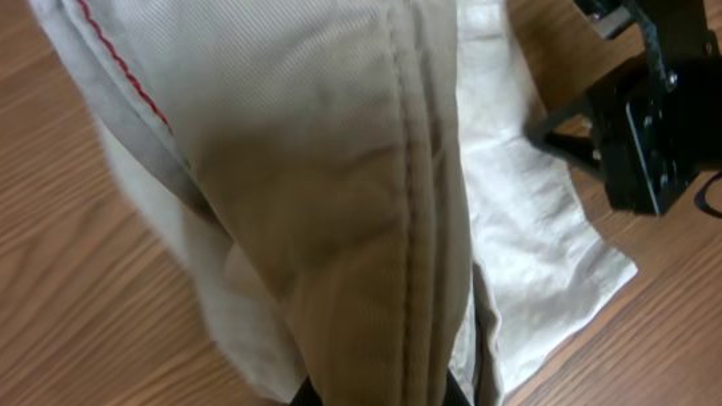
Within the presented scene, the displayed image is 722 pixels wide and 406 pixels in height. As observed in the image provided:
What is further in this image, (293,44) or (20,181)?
(20,181)

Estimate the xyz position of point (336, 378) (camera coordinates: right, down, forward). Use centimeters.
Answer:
(-0.4, 2.9, 7.1)

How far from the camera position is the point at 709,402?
1.209 feet

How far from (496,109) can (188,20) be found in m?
0.21

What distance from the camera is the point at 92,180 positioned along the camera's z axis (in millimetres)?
291

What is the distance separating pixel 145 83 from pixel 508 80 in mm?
239

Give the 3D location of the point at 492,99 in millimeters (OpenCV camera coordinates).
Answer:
(97, -76, 313)

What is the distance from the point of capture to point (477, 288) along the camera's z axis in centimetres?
28.9

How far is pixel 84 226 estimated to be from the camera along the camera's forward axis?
0.29 meters

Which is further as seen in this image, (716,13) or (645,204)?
(716,13)

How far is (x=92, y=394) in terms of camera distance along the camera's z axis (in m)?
0.31

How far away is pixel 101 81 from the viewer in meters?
0.25

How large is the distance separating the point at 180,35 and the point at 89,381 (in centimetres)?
24.3

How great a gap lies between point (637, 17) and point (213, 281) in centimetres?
28.3

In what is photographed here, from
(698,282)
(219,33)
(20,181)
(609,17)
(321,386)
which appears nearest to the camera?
(321,386)

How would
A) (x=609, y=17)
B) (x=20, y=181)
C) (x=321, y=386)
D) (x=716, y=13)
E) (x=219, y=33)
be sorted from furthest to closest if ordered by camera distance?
(x=716, y=13)
(x=20, y=181)
(x=219, y=33)
(x=609, y=17)
(x=321, y=386)

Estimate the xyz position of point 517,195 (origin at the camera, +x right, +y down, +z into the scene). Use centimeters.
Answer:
(11.9, -0.6, 32.4)

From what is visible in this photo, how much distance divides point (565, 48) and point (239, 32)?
0.23 m

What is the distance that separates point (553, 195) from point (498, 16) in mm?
140

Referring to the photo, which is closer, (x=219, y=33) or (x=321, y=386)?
(x=321, y=386)

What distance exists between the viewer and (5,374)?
301mm

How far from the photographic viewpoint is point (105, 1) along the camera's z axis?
0.783 feet

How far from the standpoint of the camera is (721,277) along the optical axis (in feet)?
1.16
